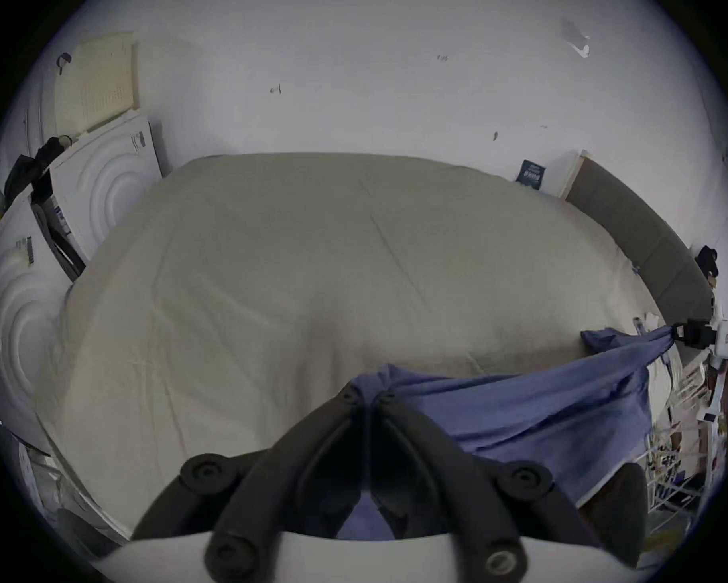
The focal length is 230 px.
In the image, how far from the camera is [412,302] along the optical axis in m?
0.315

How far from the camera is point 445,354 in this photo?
26.6cm

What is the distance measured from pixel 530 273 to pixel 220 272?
584 mm

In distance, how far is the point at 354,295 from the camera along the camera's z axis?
1.029 feet

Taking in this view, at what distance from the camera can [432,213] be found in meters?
0.492

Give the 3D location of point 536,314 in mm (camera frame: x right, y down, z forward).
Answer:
(301, 41, 321)

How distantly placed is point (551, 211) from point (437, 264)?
0.776 m

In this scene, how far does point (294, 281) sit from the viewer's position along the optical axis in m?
0.321

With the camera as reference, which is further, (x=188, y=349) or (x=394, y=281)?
(x=394, y=281)

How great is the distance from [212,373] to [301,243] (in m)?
0.250

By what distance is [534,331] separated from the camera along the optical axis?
29.8 cm

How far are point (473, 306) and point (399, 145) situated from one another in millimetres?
827

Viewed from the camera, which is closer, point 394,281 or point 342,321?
point 342,321

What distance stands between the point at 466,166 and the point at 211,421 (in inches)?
47.75

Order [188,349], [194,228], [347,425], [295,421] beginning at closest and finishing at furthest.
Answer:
[347,425] < [295,421] < [188,349] < [194,228]

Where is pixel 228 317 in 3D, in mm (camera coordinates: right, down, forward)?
(-184, 36, 272)

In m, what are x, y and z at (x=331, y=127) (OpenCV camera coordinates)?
(-0.137, -0.667, 0.763)

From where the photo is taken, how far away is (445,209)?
0.514m

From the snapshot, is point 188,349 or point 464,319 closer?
point 188,349

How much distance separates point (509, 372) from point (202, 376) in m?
0.394

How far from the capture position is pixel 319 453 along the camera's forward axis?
61mm

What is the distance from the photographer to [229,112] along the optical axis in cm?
64.2

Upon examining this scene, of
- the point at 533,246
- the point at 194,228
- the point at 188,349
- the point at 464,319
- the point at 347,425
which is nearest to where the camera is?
the point at 347,425
